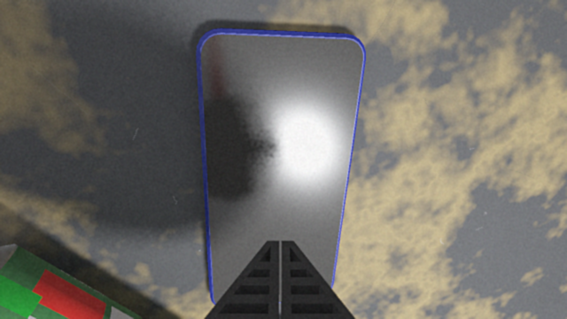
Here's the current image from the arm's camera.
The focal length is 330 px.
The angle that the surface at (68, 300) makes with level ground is 87 degrees.
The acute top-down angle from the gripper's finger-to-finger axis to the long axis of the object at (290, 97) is 88 degrees.
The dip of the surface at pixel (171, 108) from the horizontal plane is 0 degrees.
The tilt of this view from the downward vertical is 26 degrees.
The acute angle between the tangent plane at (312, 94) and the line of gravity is 90 degrees.
